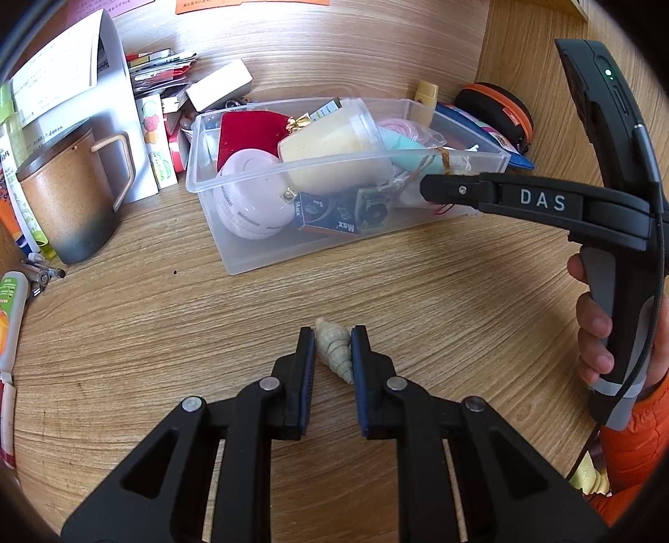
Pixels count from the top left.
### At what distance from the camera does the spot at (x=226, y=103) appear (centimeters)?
22.8 cm

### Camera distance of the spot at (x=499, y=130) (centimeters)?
30.4 cm

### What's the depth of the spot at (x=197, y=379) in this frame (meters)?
0.117 m

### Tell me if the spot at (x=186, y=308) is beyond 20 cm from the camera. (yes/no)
No

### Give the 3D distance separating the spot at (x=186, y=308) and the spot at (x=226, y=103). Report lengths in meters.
0.232 m

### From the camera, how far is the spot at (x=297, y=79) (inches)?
11.6 in

